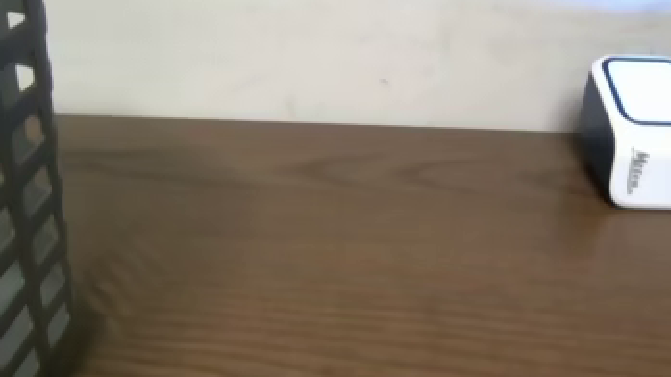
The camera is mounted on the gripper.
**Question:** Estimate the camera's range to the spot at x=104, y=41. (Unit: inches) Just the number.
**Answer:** 23.0

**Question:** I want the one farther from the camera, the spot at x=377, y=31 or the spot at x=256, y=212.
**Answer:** spot at x=377, y=31

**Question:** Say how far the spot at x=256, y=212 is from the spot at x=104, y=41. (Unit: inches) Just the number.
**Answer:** 9.7

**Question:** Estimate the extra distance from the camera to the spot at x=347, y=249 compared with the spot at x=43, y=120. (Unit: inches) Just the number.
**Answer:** 6.9

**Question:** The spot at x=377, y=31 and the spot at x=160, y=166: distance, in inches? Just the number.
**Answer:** 8.8

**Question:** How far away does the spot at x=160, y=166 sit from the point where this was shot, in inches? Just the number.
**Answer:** 20.7

